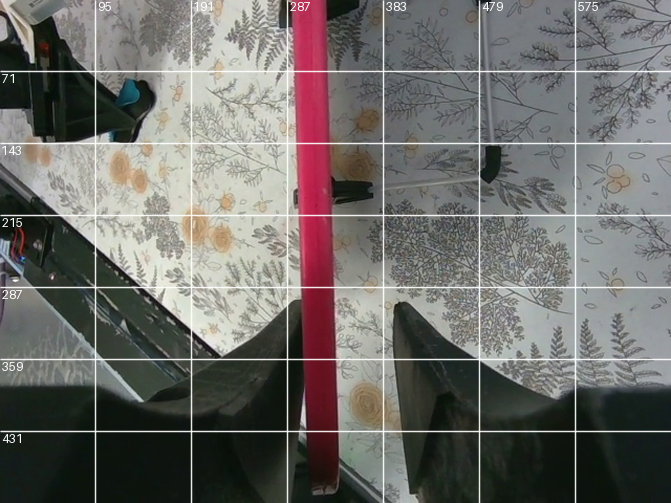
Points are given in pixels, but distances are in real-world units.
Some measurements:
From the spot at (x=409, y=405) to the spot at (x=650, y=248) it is 10 inches.
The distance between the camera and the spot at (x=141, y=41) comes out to 20 inches.
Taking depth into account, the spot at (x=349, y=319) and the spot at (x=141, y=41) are 15 inches apart.
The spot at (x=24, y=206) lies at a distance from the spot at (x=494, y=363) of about 27 inches.
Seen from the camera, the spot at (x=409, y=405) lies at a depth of 4 inches.
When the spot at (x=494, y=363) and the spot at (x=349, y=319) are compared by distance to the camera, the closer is the spot at (x=494, y=363).
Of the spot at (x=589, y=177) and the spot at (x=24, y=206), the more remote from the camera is the spot at (x=24, y=206).
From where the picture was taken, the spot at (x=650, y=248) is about 11 inches away.
